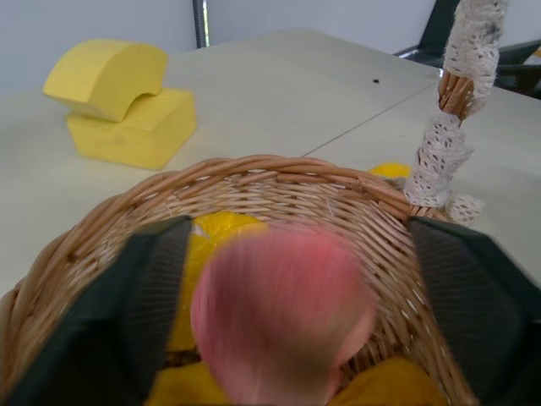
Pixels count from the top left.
What distance is the spot at pixel column 33, row 325 from the camera at? A rough figure will do. Spell it out.
Answer: fourteen centimetres
Quick one: the spot at pixel column 497, row 293 nearer the lens than the spot at pixel column 370, row 255? Answer yes or no.
Answer: yes
How far back from the spot at pixel column 176, row 310 is the spot at pixel column 238, row 222 along the optical axis? A rough figure will do. Spell it out.
Answer: eleven centimetres
Camera distance of the spot at pixel column 478, row 40? A rough figure will do. Spell it out.
Answer: eleven centimetres
Tell me the distance between the camera and the spot at pixel column 461, row 138. A rough figure will do. Spell it out.
Answer: fourteen centimetres
